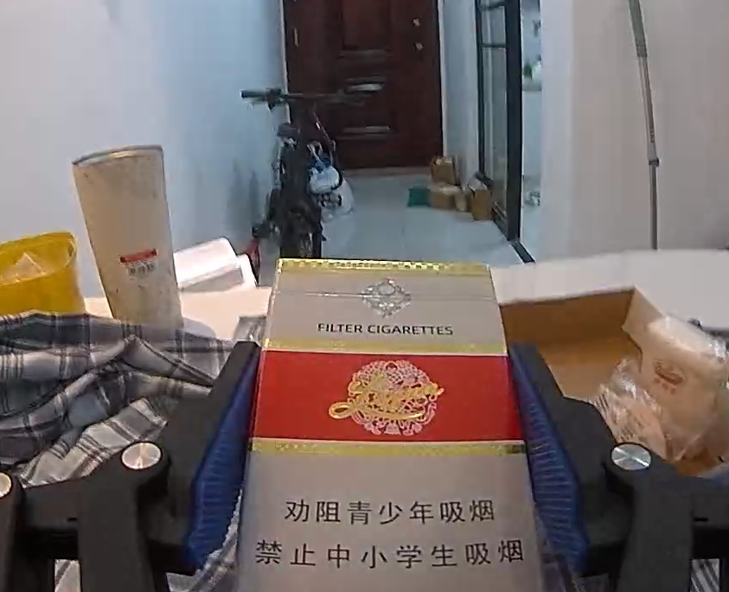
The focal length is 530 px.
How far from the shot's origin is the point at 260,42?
2.905 m

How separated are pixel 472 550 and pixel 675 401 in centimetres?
21.9

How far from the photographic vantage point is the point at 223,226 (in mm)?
2220

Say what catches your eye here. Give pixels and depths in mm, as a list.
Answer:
- red-and-silver cigarette pack (386, 437): 103 mm

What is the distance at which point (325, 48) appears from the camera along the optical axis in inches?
147.19

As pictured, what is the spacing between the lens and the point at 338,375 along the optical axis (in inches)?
4.35

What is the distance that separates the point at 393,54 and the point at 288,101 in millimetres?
2179

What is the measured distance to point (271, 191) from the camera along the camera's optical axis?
324.2 centimetres

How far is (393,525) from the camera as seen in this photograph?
0.306 ft

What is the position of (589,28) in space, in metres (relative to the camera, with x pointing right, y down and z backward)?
(0.651, -0.754, -1.288)

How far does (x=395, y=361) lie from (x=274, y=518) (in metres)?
0.041

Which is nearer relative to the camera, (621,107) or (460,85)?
(621,107)

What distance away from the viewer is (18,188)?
81.9 cm

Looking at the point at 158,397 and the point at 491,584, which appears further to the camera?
the point at 158,397

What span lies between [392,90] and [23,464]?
13.100 feet

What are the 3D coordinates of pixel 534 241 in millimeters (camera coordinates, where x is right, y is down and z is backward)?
(830, -253, -2495)

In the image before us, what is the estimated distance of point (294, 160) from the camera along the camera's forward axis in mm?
2448

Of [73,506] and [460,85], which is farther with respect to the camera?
[460,85]
